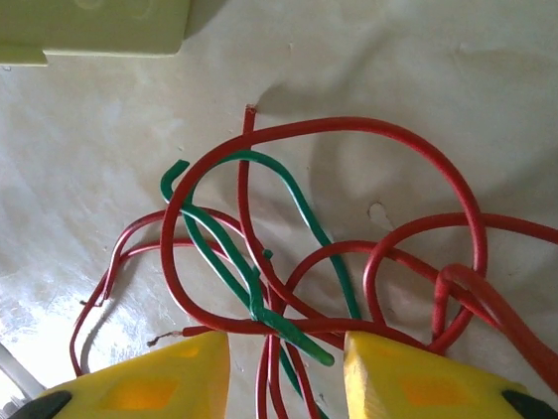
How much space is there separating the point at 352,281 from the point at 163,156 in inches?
3.15

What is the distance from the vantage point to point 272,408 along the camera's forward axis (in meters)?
0.14

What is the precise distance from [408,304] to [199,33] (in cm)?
10.3

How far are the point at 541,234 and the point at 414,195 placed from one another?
0.097 ft

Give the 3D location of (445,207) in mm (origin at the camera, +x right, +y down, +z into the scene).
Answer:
(42, -1, 98)

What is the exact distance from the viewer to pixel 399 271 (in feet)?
0.35

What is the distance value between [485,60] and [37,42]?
0.10 meters

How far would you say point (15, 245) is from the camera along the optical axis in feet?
0.69

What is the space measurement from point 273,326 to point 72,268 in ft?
0.45

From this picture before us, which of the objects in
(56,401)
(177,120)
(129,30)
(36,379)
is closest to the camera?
(56,401)

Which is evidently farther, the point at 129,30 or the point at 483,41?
the point at 129,30

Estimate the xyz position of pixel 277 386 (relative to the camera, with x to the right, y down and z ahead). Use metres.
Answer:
(0.000, 0.057, 0.125)

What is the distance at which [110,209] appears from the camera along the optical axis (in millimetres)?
164

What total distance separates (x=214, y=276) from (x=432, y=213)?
8.0 centimetres

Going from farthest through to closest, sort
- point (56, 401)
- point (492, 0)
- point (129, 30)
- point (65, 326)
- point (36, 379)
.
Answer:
point (36, 379) → point (65, 326) → point (129, 30) → point (492, 0) → point (56, 401)

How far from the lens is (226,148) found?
0.10m

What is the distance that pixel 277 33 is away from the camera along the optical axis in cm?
10.9

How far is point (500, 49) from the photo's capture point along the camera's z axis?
3.30 inches

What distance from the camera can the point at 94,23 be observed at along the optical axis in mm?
98

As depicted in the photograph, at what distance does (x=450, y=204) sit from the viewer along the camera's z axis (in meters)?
0.10

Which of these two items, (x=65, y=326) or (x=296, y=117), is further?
(x=65, y=326)

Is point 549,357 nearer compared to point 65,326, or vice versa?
point 549,357

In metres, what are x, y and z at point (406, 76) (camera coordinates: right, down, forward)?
(0.031, -0.033, 0.095)
